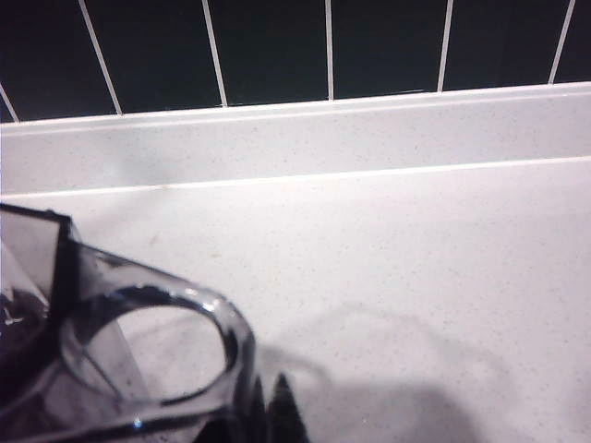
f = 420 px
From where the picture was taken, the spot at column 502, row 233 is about 26 centimeters away.
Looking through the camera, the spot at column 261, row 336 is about 21 centimeters away.
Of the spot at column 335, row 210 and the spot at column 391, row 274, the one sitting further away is the spot at column 335, row 210.
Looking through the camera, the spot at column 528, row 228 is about 26 centimeters away.
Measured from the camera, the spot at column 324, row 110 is 30 centimeters away.
